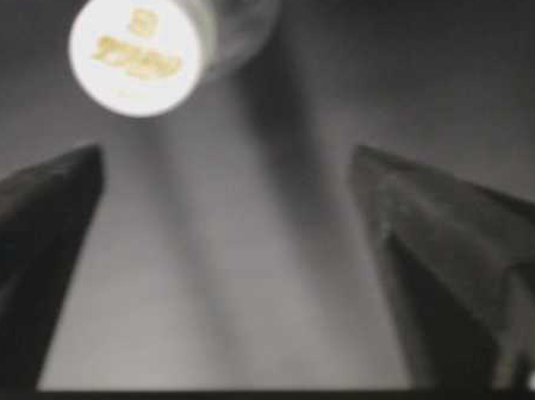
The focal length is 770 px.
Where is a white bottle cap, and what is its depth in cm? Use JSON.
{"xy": [142, 45], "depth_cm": 18.6}
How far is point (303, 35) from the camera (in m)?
0.384
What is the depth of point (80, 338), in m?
0.463
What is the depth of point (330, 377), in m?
0.455
